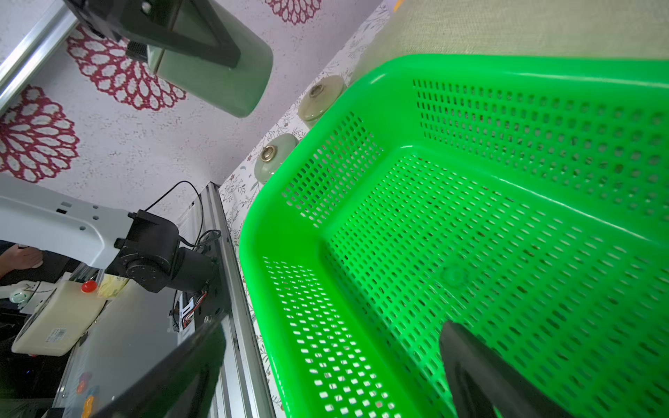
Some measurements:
point [518, 242] camera depth: 19.6cm
point [281, 226] range from camera: 27.7cm
3D distance between point [453, 260] and point [527, 219]: 6.8cm
point [453, 260] observed depth: 21.8cm
point [527, 219] camera depth: 20.1cm
